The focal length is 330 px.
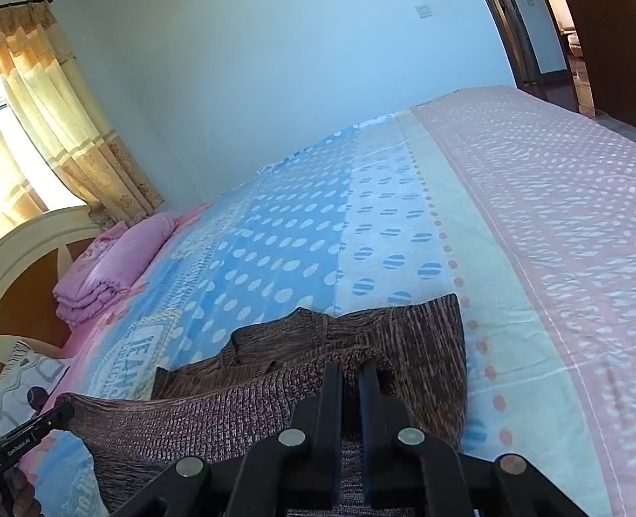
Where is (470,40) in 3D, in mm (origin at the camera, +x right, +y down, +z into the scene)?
(930, -1427, 1622)

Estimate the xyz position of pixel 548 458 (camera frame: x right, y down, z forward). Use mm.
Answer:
(159, 137, 157)

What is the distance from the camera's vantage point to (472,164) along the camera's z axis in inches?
21.86

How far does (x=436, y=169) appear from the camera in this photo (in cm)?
60.7

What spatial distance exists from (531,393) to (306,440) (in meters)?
0.23

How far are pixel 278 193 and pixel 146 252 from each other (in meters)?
0.65

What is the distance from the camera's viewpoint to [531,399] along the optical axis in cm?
20.2

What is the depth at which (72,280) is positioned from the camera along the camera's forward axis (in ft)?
3.65

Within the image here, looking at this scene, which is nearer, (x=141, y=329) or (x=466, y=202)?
(x=466, y=202)

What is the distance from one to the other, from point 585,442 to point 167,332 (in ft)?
2.24

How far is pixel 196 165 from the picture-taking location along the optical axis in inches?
93.18

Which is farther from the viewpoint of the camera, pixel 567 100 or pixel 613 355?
pixel 567 100

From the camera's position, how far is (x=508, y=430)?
0.19m

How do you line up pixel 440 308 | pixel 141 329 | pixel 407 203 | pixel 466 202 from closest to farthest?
1. pixel 440 308
2. pixel 466 202
3. pixel 407 203
4. pixel 141 329

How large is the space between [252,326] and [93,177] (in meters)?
1.58

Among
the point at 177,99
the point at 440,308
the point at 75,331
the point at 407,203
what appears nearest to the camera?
the point at 440,308

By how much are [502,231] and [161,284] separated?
0.86m

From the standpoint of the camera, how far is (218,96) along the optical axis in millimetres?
2062

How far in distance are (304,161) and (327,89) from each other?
1.07m

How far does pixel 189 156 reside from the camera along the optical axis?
7.652 feet

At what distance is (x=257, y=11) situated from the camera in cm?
171.0

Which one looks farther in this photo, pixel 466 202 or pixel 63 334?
pixel 63 334

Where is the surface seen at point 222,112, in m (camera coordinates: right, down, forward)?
(-0.687, -1.037, 2.125)
